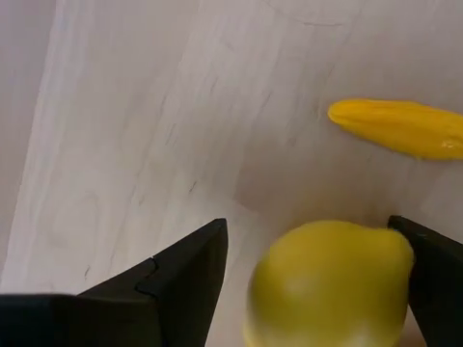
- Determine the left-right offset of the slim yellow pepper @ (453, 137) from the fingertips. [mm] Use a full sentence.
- Compared with the fingertips, the slim yellow pepper @ (453, 137) sits off to the side by 38 millimetres to the right.
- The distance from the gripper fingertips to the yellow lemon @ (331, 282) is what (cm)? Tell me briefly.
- The yellow lemon @ (331, 282) sits 3.1 centimetres from the gripper's fingertips.
